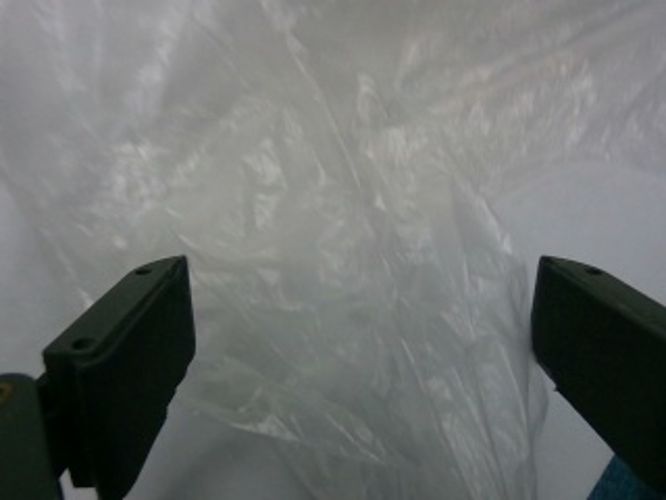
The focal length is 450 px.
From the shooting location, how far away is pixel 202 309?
10.7 centimetres

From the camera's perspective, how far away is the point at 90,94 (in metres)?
0.144

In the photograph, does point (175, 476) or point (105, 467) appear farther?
point (175, 476)

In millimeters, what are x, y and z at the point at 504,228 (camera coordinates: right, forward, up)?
(53, 140, 7)

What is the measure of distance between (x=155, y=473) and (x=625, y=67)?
0.201 m

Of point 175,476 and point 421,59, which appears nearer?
point 175,476

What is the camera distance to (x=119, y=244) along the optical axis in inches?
5.07

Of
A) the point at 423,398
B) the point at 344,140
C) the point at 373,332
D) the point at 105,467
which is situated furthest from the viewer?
the point at 344,140

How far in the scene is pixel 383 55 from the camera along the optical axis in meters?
0.157

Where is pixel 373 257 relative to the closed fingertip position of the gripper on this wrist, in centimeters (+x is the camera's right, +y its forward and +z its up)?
(0.4, 1.9, 0.5)

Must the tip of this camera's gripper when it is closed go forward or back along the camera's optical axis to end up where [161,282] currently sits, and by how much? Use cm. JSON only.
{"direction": "back", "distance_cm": 3.2}

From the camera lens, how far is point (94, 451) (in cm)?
6.2

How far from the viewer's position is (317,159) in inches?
5.62

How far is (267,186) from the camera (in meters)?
0.139

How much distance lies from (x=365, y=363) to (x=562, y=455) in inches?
2.27

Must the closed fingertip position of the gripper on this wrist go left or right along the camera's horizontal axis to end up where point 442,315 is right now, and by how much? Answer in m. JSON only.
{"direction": "right", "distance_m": 0.023}

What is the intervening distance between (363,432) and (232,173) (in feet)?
0.274

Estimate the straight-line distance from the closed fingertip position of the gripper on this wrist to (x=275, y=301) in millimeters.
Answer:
28

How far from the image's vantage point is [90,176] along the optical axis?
0.135m

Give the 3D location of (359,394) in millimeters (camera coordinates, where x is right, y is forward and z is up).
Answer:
(7, 118, -38)

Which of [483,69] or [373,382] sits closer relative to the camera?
[373,382]

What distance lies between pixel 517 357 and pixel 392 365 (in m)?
0.031

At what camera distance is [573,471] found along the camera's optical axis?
0.390 feet

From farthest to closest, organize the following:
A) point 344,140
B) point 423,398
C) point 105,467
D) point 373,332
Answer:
point 344,140, point 373,332, point 423,398, point 105,467

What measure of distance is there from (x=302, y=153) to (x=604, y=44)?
122 millimetres

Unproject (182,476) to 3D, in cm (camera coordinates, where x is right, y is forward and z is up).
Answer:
(-3.7, 11.0, -5.6)

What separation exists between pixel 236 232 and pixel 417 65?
8.6cm
